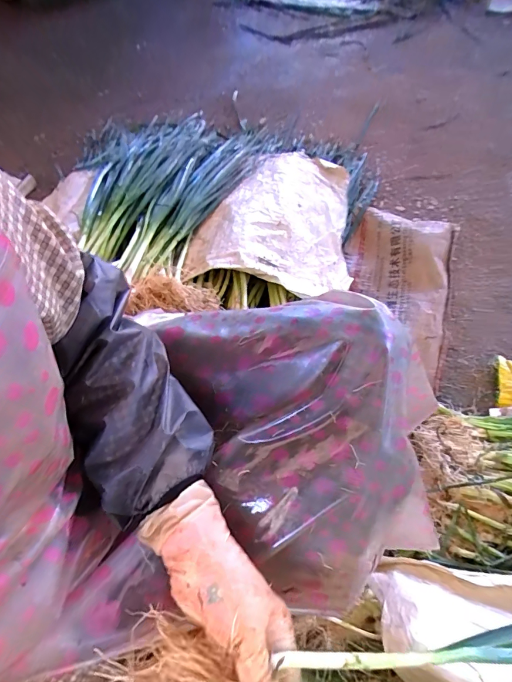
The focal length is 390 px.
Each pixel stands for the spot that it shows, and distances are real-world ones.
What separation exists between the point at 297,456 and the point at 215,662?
0.156 meters

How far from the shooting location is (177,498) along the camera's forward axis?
11.82 inches

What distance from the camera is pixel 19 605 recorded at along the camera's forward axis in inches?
8.82

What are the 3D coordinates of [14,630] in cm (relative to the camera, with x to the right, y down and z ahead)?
(-13.5, 16.2, 21.6)

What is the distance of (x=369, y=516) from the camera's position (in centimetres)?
34.0

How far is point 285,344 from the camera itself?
372 millimetres

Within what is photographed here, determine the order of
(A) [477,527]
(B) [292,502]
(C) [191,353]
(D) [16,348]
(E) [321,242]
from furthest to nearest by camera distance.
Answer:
(E) [321,242] → (A) [477,527] → (C) [191,353] → (B) [292,502] → (D) [16,348]

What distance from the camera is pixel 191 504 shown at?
300 mm

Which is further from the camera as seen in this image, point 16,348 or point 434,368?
point 434,368

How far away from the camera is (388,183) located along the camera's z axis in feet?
3.695

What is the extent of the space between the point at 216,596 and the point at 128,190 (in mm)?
831

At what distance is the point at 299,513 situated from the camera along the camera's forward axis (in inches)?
12.82

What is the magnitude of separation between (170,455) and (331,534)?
0.160 m

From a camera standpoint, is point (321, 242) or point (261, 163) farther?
point (261, 163)

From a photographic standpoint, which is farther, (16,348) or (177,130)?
(177,130)

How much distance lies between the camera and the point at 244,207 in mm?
842

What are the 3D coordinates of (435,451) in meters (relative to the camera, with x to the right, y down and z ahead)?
(0.300, 0.184, 0.643)

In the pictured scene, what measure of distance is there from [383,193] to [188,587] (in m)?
1.097

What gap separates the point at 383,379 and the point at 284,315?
114mm

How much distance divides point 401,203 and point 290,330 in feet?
2.800

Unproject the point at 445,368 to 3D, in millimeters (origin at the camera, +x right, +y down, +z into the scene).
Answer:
(387, 56, 790)

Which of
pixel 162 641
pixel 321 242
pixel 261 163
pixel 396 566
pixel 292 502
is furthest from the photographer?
pixel 261 163

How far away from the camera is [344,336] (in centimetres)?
35.4
